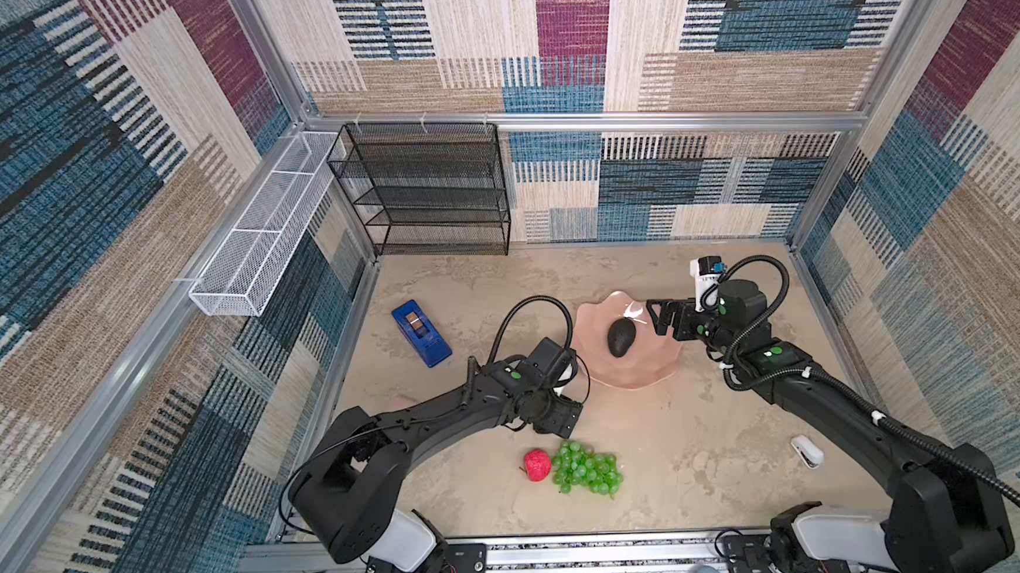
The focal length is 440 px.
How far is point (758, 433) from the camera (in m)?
0.897
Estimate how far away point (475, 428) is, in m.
0.575
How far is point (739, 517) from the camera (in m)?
0.800
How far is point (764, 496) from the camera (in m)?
0.820
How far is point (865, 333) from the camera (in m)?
1.003
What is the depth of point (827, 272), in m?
1.142
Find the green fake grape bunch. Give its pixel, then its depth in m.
(575, 463), 0.815 m
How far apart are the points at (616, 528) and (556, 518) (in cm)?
10.8
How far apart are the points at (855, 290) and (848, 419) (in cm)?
65.3
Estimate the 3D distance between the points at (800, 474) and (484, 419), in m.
0.638
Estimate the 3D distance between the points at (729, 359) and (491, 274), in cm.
70.3
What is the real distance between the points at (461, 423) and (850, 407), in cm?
45.7
